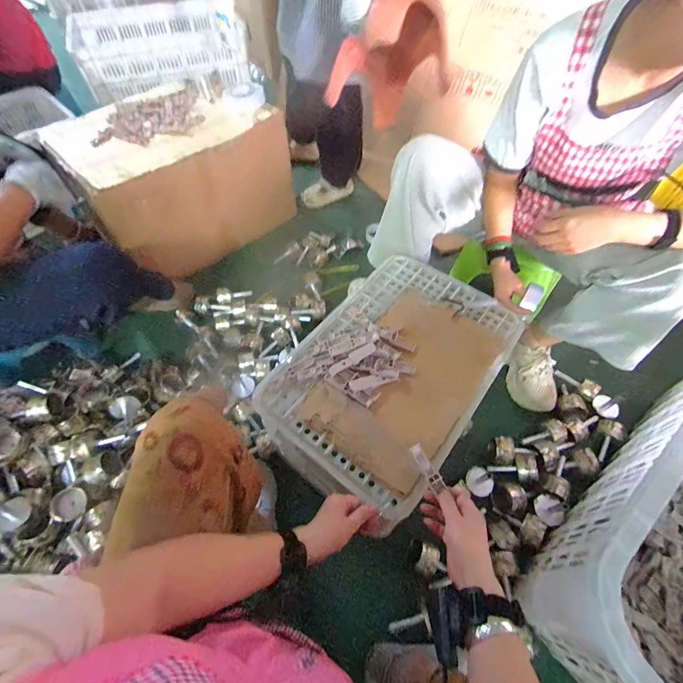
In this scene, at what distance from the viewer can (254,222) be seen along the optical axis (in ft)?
4.416

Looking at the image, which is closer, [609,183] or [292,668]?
[292,668]

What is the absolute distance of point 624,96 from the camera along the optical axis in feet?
2.006

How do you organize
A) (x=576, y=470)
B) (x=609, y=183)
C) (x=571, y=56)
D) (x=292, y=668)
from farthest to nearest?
(x=576, y=470) > (x=609, y=183) > (x=571, y=56) > (x=292, y=668)

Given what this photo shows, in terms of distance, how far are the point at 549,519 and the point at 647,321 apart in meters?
0.472

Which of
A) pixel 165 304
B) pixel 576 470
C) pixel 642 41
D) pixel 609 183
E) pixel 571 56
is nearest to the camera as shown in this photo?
pixel 642 41

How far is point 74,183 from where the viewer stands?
0.963 metres

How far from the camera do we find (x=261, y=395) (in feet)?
2.139

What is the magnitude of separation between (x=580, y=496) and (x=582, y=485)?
0.033m

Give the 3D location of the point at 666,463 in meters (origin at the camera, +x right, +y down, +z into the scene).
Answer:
(0.451, 0.169, 0.480)

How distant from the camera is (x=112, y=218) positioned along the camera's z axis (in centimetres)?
94.5

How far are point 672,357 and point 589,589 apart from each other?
135.3 cm

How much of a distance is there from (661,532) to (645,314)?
0.482 m

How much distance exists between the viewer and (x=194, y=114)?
43.38 inches

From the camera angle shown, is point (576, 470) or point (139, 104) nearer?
point (576, 470)

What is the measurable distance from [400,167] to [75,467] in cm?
101.8

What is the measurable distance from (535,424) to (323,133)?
134.5cm

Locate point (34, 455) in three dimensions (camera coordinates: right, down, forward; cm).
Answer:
(-68.4, 25.3, 76.8)

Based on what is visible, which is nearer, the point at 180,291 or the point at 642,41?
the point at 642,41

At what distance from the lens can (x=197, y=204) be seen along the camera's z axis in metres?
1.126

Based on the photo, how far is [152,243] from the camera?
42.70 inches

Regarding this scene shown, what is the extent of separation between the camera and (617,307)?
739mm

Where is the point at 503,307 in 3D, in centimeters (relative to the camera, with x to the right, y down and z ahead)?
(36.7, -7.8, 78.5)
